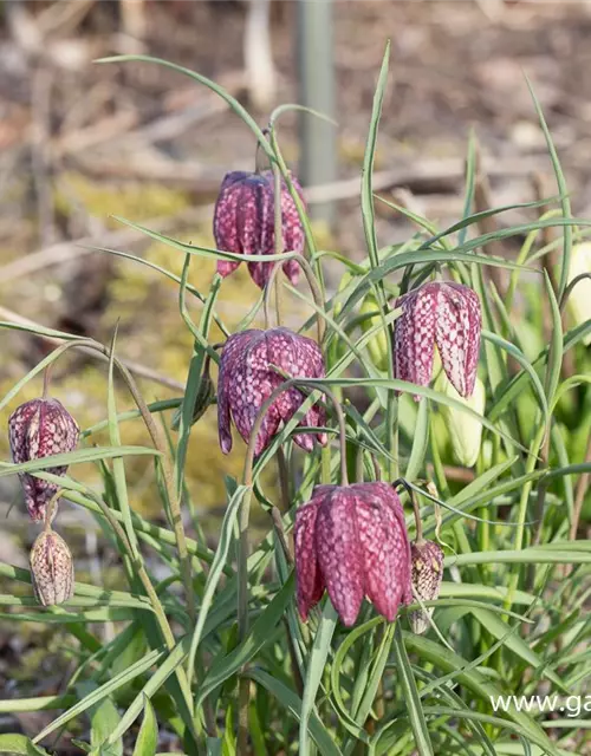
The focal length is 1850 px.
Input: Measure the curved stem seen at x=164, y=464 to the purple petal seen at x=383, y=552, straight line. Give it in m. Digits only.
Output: 0.087
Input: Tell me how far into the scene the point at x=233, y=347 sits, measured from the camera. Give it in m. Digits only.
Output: 0.532
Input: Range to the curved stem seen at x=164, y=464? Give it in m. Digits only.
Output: 0.553
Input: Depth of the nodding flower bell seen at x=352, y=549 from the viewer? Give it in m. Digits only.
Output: 0.494
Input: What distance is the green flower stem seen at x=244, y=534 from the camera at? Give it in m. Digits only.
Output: 0.538
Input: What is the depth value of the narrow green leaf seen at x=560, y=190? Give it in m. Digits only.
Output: 0.597
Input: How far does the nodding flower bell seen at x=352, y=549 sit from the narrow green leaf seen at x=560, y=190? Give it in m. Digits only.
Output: 0.164
